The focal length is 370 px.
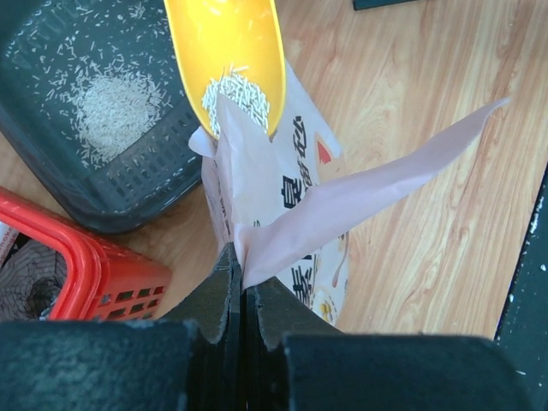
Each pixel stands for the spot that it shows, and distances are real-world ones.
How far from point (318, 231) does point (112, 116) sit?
0.40 meters

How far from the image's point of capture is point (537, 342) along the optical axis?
378 mm

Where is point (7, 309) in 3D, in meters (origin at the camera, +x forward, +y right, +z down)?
(0.296, -0.227, 0.089)

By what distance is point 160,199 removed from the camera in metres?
0.36

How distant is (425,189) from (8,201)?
14.85 inches

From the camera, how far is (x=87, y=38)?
46.1 cm

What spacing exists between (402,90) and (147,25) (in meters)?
0.32

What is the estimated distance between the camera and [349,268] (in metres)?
0.40

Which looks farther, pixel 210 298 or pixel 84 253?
pixel 84 253

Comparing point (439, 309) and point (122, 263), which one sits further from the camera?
point (439, 309)

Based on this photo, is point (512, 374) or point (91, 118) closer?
point (512, 374)

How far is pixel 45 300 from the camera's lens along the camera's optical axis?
31.5 centimetres

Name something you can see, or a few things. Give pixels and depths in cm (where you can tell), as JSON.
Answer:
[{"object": "box", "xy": [135, 183], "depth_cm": 35.7}, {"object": "scoop bowl", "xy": [223, 42], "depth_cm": 20.4}, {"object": "bag", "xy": [358, 183]}]

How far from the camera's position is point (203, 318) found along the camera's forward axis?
7.6 cm

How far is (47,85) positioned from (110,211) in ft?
0.77

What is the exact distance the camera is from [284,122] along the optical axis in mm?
210

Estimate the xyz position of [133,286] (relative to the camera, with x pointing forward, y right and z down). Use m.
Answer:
(0.284, -0.111, 0.064)

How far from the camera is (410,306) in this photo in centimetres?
39.4
